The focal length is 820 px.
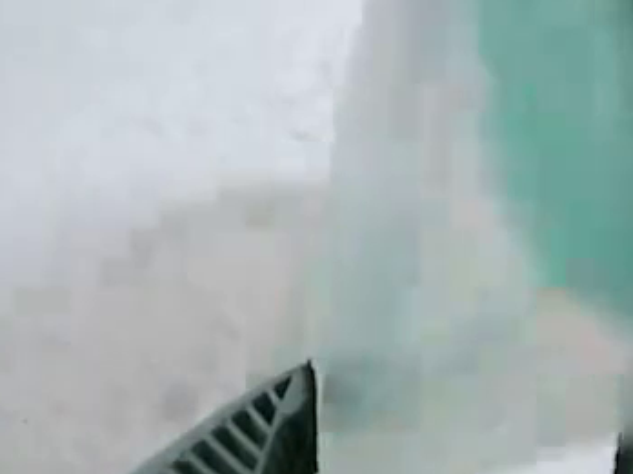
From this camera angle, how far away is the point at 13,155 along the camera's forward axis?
12.64 inches

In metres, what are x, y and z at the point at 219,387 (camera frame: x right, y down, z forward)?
(-0.030, 0.046, 0.254)

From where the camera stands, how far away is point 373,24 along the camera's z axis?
0.33 metres

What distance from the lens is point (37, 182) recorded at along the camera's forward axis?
312 millimetres

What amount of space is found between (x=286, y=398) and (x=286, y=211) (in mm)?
169

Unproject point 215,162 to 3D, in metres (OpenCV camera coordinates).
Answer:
(-0.037, -0.027, 0.303)

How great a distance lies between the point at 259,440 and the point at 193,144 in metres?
0.21

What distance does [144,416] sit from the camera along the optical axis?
254 millimetres

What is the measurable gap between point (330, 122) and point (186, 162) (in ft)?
0.18

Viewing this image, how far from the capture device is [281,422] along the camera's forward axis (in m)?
0.11

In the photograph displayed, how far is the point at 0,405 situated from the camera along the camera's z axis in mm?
265

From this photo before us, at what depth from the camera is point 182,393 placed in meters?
0.26

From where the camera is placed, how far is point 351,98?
30.7 cm

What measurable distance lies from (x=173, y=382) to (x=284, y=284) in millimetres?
46
